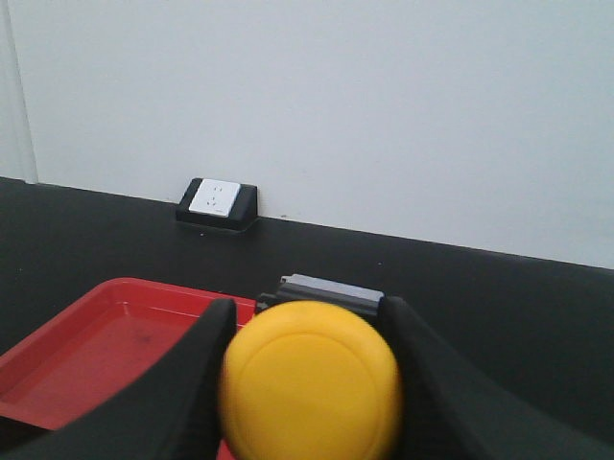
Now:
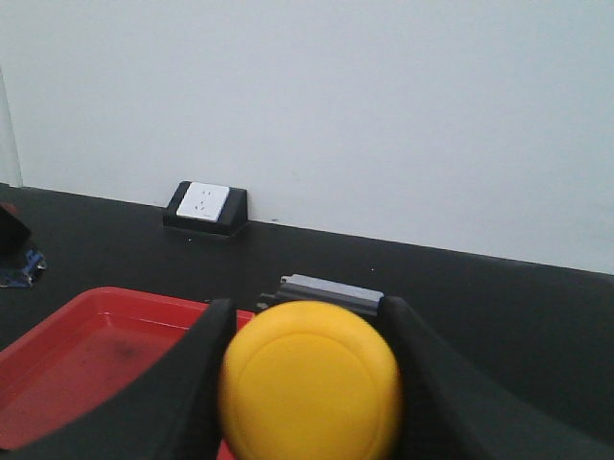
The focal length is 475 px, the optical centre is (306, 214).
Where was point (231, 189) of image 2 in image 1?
[242, 185]
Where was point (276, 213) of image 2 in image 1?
[285, 209]
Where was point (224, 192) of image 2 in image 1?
[235, 188]
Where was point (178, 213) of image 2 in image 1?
[191, 208]
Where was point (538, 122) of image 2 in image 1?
[539, 121]
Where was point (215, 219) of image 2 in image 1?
[226, 215]
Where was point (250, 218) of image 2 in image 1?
[260, 213]
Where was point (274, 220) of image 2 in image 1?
[283, 216]
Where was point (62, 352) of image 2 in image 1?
[84, 338]
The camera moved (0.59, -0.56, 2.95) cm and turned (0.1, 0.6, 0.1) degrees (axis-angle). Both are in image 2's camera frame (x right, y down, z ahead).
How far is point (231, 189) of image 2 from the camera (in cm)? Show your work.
In image 1: (242, 185)
Lens distortion: small
With the camera's turn undone = (242, 185) rotated by (-0.1, -0.6, -0.1) degrees = (237, 186)
Shift in x = 237 − 231 = 6 px, too small to triangulate
Depth by eye ≈ 96.5 cm
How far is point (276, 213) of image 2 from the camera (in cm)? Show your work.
In image 1: (285, 209)
Lens distortion: small
With the camera's turn undone = (285, 209) rotated by (-0.1, -0.6, -0.1) degrees = (280, 210)
Shift in x = 280 − 276 = 4 px, too small to triangulate
Depth by eye ≈ 97.6 cm
